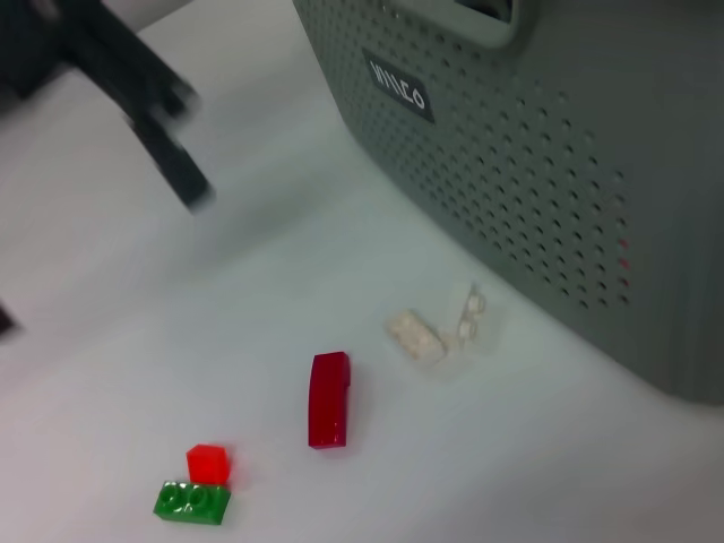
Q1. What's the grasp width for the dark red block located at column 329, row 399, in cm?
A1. 1.8

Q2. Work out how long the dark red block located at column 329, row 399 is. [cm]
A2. 4.6

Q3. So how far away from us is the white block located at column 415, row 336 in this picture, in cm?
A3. 33.3

